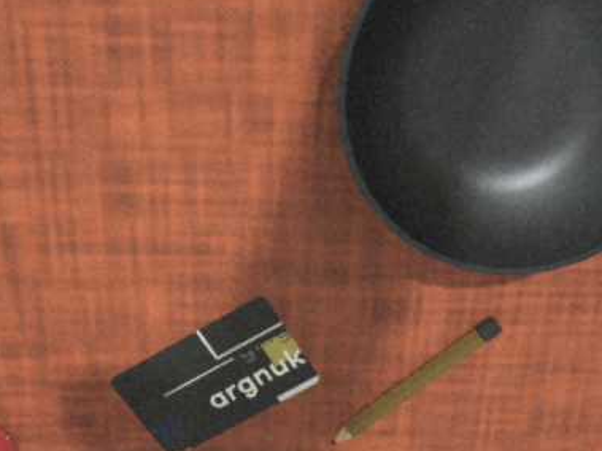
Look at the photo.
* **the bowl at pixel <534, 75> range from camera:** 11.2 in
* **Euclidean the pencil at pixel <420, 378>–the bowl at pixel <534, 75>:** 5.8 in
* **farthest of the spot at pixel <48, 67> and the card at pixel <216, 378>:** the card at pixel <216, 378>
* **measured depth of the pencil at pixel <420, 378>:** 12.9 in
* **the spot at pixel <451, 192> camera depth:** 11.5 in
